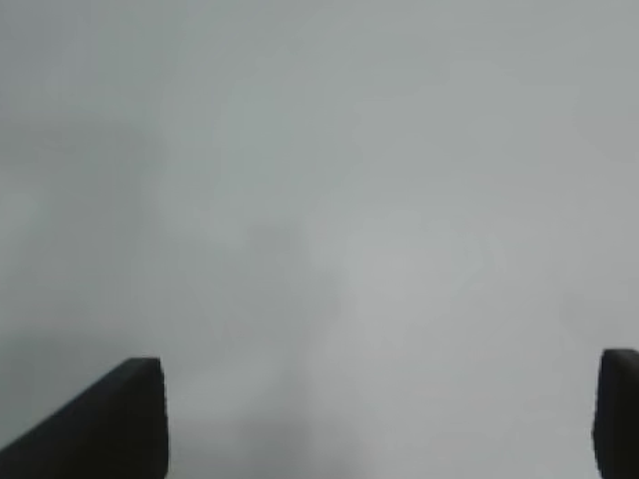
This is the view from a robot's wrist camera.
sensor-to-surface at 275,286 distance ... 38.4 centimeters.
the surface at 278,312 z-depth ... 37.7 centimeters.
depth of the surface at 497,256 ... 38.6 centimeters.
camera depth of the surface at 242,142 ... 42.5 centimeters.
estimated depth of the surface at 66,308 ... 38.3 centimeters.
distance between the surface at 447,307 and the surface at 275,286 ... 9.5 centimeters.
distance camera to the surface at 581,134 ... 41.9 centimeters.
